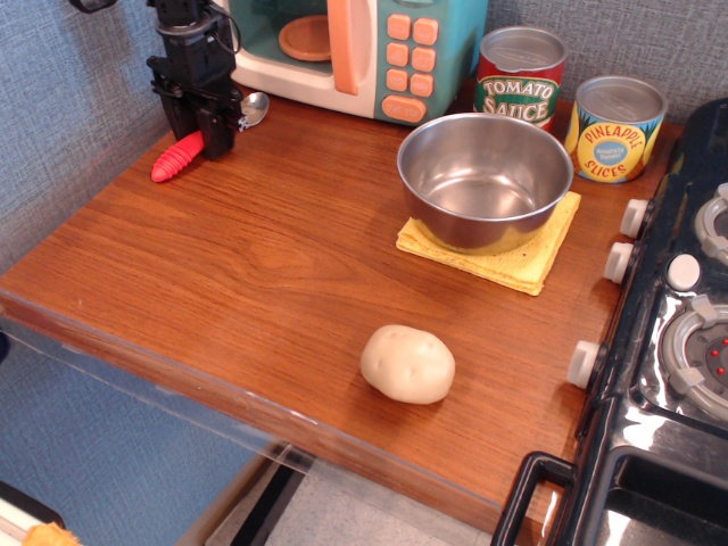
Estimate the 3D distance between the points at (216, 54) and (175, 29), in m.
0.041
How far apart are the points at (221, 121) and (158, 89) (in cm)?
6.4
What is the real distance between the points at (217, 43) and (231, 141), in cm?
7.9
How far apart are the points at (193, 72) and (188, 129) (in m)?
0.072
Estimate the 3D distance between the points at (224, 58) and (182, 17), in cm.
5.0
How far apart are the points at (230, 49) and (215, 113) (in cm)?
5.3
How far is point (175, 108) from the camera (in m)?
0.561
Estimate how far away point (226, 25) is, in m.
0.525
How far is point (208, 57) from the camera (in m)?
0.524
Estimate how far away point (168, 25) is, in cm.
49.9
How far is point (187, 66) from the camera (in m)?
0.516
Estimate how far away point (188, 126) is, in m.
0.580
